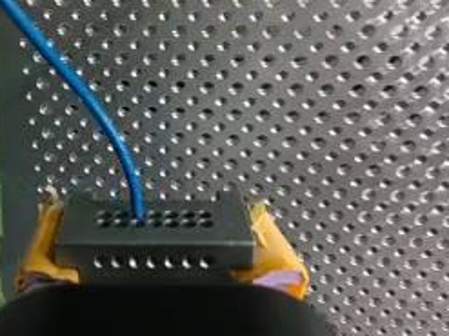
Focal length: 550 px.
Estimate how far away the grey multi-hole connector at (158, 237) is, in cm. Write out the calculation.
Physical span ≈ 4.1 cm
Endpoints: (57, 237), (253, 237)
Span in the image = 253 - 57 = 196 px
Distance from the camera = focal length * physical span / span in the image = 550 * 4.1 / 196 = 11.5 cm
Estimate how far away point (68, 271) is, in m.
0.113
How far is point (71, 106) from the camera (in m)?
0.409
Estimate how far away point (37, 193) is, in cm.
44.3
